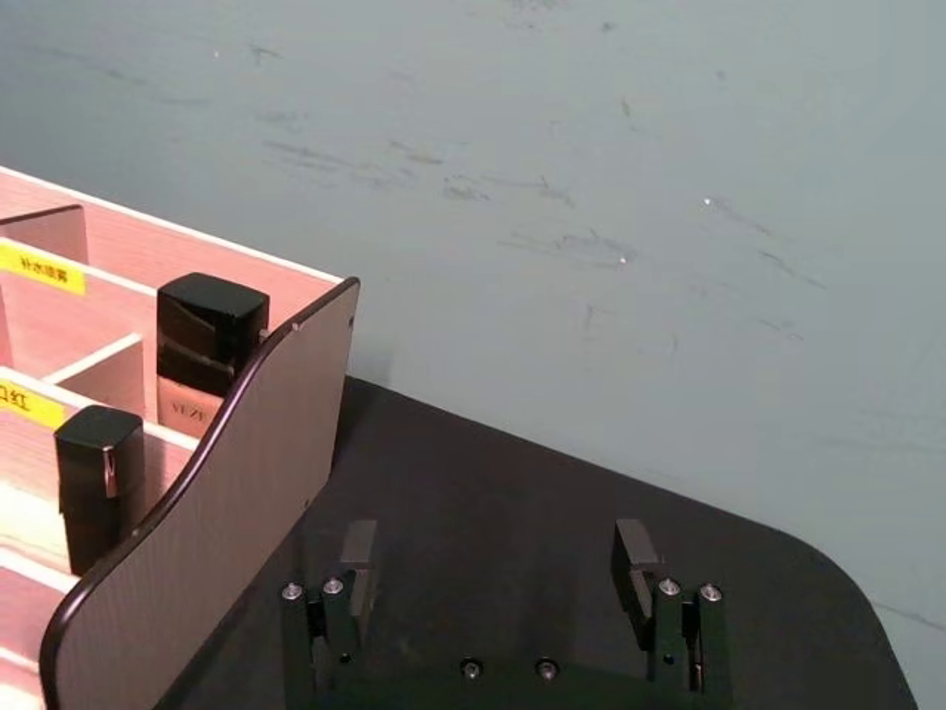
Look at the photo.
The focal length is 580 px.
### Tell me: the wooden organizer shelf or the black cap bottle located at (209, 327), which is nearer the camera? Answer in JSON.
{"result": "black cap bottle"}

